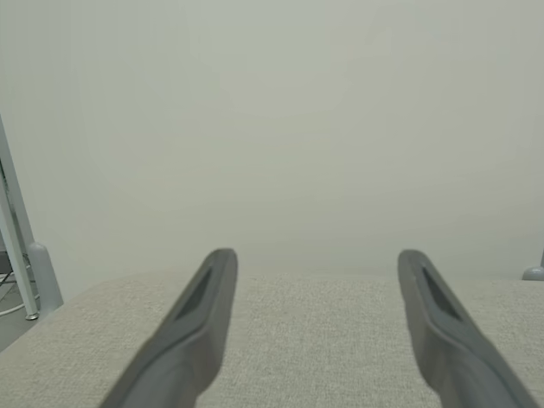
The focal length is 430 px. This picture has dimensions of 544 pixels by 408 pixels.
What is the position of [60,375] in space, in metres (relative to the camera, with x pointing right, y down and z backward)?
(-0.166, 0.136, -0.349)

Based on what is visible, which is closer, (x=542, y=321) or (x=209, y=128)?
(x=542, y=321)

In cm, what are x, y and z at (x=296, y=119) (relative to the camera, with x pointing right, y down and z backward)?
(4.2, -13.8, -71.1)

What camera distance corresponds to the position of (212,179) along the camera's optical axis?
78.8 centimetres

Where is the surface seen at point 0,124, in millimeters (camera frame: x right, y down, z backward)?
(-500, -147, -862)

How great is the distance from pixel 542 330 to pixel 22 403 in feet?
1.350

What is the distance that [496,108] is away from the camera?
623 millimetres

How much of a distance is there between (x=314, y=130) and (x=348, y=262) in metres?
0.249

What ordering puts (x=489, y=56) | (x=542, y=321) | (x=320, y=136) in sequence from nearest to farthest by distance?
(x=542, y=321) → (x=489, y=56) → (x=320, y=136)

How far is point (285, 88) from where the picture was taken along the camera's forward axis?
0.699 m

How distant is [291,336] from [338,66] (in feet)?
1.499

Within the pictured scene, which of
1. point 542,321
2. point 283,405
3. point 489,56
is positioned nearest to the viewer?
point 283,405

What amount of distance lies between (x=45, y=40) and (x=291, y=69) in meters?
0.422

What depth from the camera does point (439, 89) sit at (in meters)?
0.636

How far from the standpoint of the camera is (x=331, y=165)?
28.45 inches

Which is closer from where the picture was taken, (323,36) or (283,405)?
(283,405)

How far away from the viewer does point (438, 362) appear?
0.242 ft

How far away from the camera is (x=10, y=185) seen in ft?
2.977

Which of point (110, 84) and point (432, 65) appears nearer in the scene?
point (432, 65)

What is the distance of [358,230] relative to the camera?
2.462 feet

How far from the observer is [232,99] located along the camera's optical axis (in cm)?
72.8

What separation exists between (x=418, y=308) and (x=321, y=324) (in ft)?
0.974

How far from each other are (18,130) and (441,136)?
0.761m
